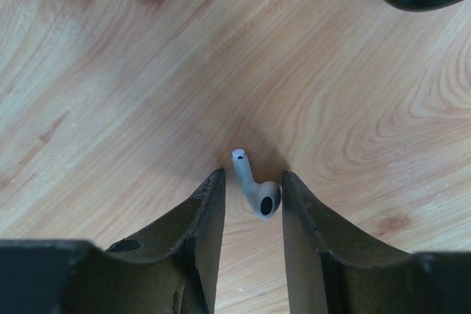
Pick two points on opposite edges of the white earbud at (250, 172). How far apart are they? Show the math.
Actual size ≈ 3.2 cm
Edge pixels: (236, 149), (274, 212)
Size in the image = √((274 - 236)² + (212 - 149)²) = 74 px
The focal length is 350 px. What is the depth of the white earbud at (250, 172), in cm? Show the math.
Distance = focal length × actual size / size in the image = 350 × 3.2 / 74 = 15.1 cm
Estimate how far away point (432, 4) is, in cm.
8.8
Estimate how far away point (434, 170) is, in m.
0.146
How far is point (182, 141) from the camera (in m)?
0.141
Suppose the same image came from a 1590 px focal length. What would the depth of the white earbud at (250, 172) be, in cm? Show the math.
Distance = focal length × actual size / size in the image = 1590 × 3.2 / 74 = 68.8 cm
